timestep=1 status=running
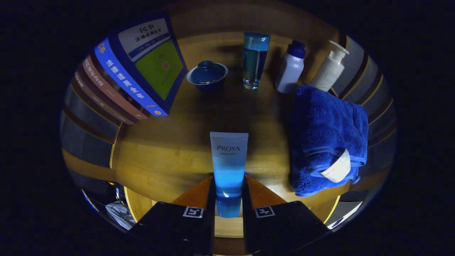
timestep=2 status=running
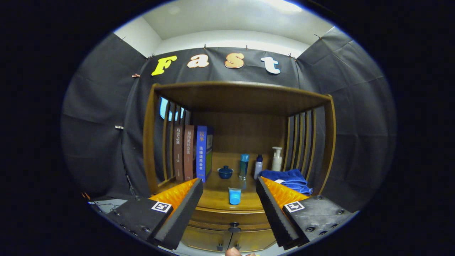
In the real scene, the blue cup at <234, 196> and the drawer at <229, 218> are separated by 0.091m, point to point.
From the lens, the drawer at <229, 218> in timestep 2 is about 0.231m away.
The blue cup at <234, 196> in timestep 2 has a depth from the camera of 0.314m.
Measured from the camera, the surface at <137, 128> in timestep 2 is 0.906m away.
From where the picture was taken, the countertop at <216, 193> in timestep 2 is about 0.353m away.
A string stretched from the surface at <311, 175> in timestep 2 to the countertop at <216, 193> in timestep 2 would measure 0.813m.
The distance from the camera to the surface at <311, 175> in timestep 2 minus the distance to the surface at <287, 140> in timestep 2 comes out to 0.135m.
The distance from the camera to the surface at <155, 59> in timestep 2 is 0.953m.
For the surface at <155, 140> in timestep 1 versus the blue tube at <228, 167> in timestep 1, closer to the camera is the blue tube at <228, 167> in timestep 1.
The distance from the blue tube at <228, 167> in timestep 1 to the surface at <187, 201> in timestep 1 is 0.055m.
